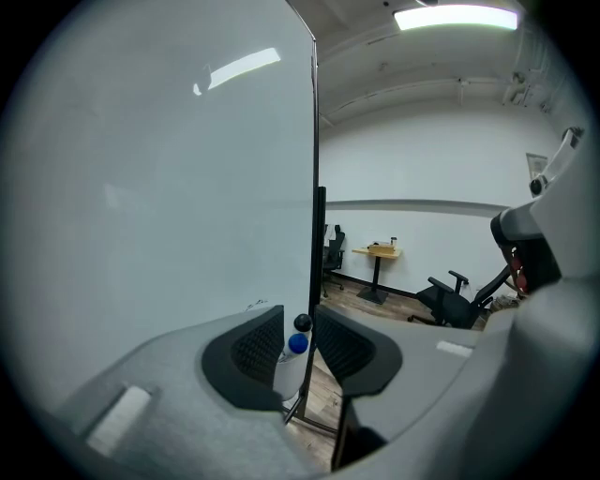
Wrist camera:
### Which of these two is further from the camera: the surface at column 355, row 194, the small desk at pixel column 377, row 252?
I think the surface at column 355, row 194.

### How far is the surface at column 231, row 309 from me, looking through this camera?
Approximately 13.6 centimeters.

